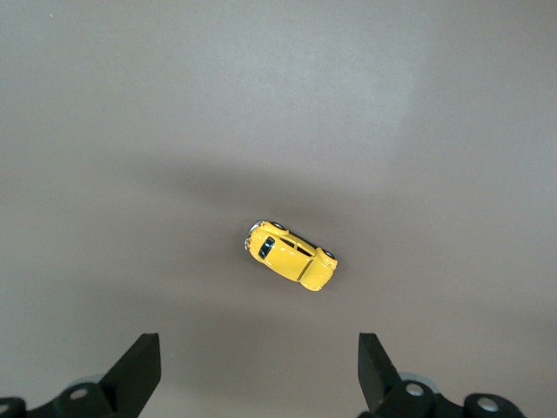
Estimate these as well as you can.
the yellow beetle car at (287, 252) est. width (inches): 2
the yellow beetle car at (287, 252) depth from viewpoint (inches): 14
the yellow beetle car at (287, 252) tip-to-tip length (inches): 4
